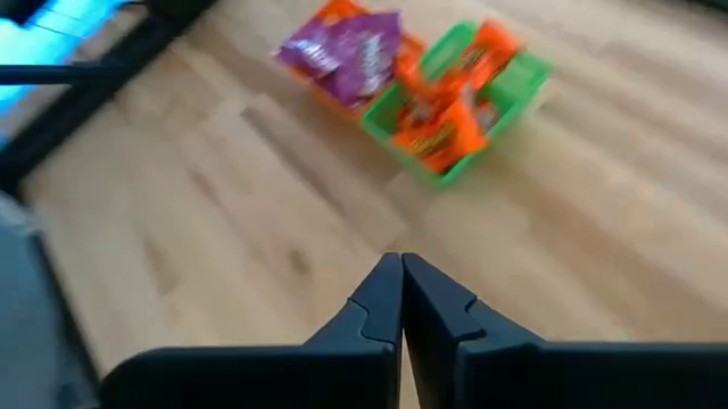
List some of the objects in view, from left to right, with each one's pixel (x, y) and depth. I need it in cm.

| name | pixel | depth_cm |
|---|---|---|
| purple candy packet | [308, 49] | 41.8 |
| purple candy packet | [366, 47] | 39.8 |
| orange candy packet | [455, 133] | 33.5 |
| orange candy packet | [493, 48] | 35.4 |
| green plastic basket | [511, 92] | 35.1 |

